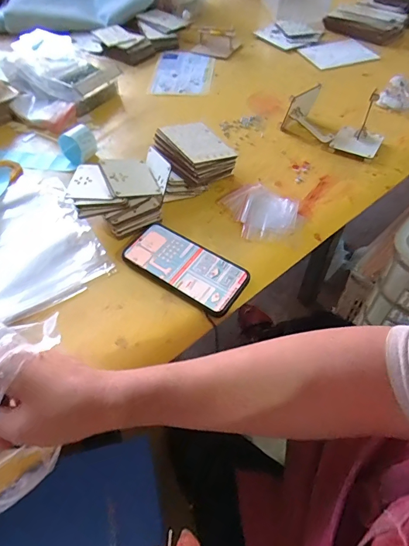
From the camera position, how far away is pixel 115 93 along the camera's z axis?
801 mm

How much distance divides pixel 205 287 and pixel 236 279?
0.04m

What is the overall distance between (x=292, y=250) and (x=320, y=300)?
96.9cm

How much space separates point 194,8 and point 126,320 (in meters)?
1.05

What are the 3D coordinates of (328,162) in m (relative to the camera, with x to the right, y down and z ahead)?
(0.206, -0.184, 0.640)

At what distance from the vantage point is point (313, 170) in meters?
0.64

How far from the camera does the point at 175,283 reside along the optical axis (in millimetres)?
488

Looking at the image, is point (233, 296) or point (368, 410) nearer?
point (368, 410)

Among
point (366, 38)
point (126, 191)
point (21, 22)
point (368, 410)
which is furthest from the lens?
point (21, 22)

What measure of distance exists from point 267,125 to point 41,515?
0.77 metres

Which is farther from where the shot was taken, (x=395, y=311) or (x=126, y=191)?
(x=395, y=311)

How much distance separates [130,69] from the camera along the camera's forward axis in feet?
2.94

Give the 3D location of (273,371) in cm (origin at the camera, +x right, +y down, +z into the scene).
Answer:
(5.2, 7.5, 30.5)

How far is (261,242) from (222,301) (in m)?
0.12

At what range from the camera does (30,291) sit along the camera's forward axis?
0.49m

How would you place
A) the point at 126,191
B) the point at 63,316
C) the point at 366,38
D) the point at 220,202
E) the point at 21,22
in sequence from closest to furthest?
1. the point at 63,316
2. the point at 126,191
3. the point at 220,202
4. the point at 366,38
5. the point at 21,22

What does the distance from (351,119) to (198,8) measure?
656mm

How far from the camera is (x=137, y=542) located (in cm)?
63.1

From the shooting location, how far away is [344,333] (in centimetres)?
31.6

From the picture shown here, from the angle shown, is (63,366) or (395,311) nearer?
(63,366)

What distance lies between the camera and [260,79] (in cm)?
82.7

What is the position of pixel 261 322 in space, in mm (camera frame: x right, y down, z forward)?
(183, 157, 1276)

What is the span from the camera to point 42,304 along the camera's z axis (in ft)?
1.57
